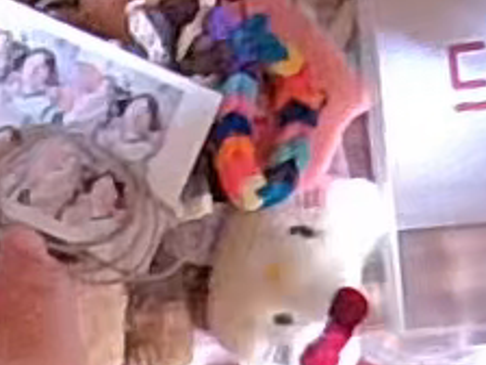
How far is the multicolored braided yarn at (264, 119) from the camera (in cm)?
40.3
